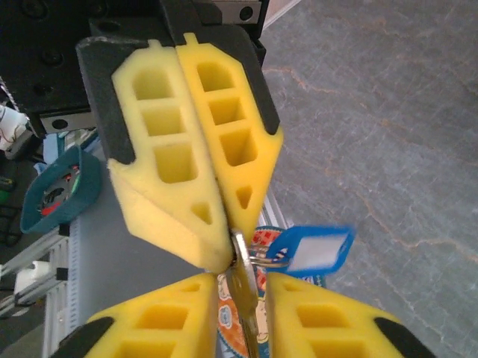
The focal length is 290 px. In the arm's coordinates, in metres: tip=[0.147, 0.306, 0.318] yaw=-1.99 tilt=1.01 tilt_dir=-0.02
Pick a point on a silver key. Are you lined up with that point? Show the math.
Silver key: pixel (240, 275)
Where the gripper would land, going straight down: (243, 286)
Offset right in the image ≈ 0.009 m
Offset up in the image ≈ 0.001 m
Image right, in the arm's axes = (cos(yaw), sin(yaw)) = (cos(-1.99), sin(-1.99)) = (-0.407, -0.913)
Image up, in the arm's axes = (-sin(yaw), cos(yaw)) = (0.913, -0.407)
Move = offset right × image right + offset up × image up = 0.009 × (-0.407, -0.913) + 0.001 × (0.913, -0.407) = (-0.003, -0.009) m
Target = tip + move = (0.147, 0.306) + (-0.003, -0.009) = (0.144, 0.297) m
Distance to move = √((-0.003)² + (-0.009)²) = 0.009 m
Lined up (within 0.02 m)? 0.009 < 0.02, so yes
